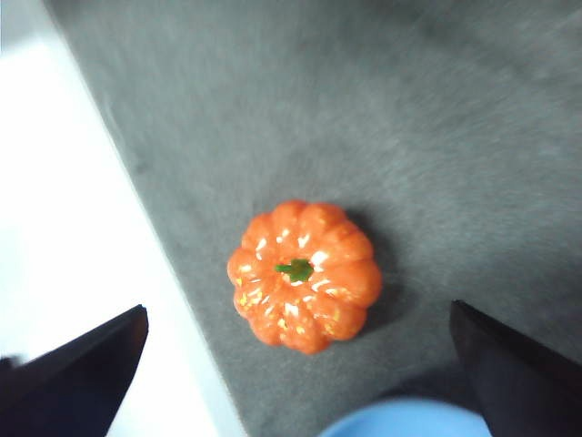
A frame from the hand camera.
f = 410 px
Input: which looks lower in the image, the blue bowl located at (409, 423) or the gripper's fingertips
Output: the blue bowl located at (409, 423)
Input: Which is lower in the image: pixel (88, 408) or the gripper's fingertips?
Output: pixel (88, 408)
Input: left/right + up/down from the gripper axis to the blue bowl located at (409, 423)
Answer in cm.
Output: 5.3 cm right, then 9.4 cm down
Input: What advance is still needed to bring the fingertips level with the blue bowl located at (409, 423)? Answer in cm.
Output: 4.6 cm
